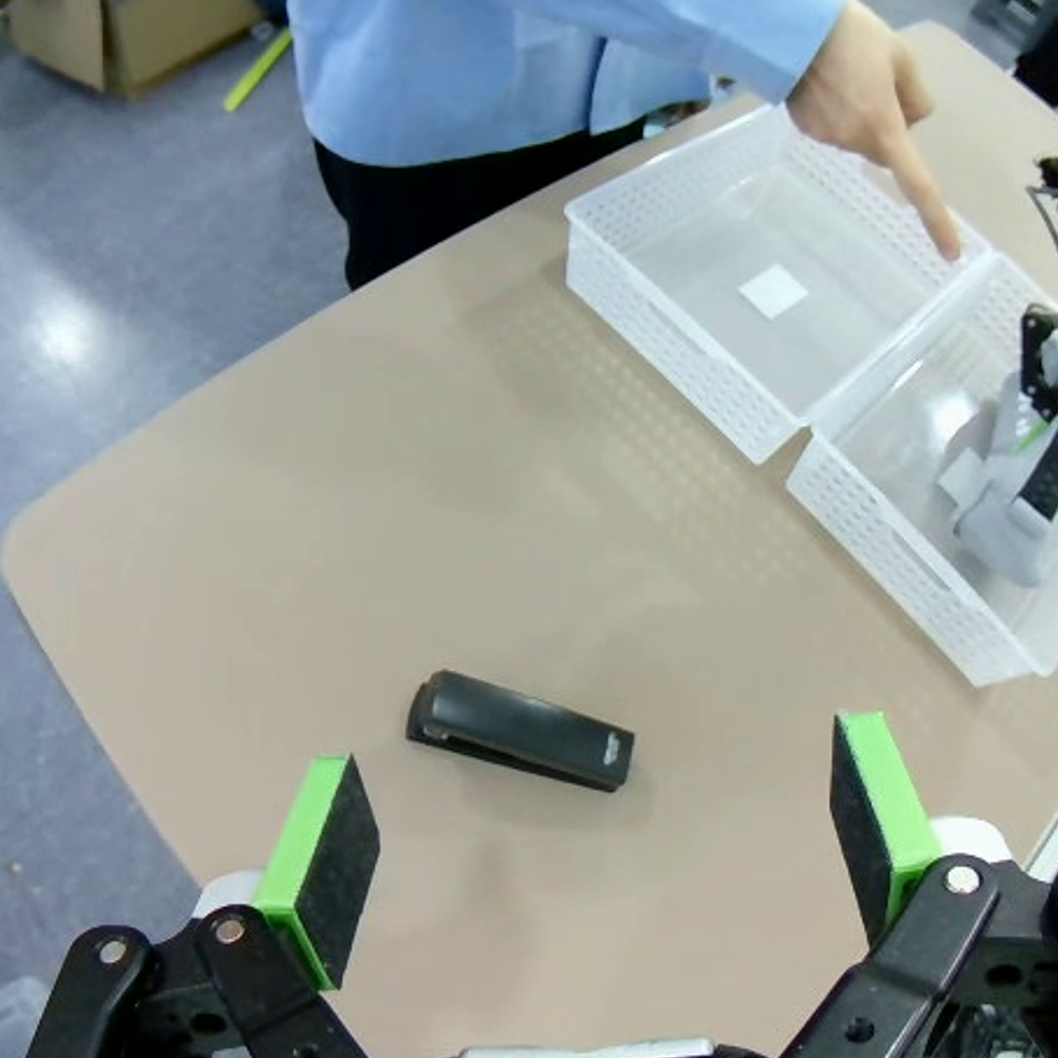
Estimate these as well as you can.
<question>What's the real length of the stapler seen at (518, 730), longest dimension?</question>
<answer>11.6 cm.</answer>
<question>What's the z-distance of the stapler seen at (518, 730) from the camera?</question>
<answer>41.2 cm.</answer>
